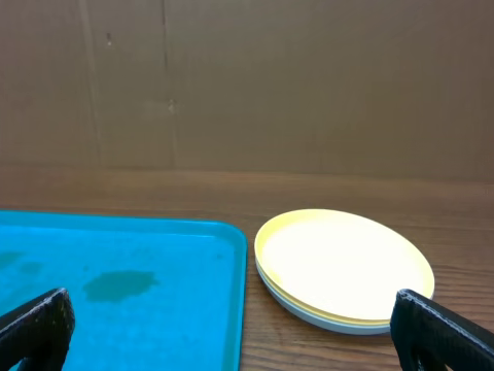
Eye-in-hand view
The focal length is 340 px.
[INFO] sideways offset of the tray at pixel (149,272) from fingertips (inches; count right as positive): -4
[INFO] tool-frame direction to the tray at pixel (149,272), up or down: down
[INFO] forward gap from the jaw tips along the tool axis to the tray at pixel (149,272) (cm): 23
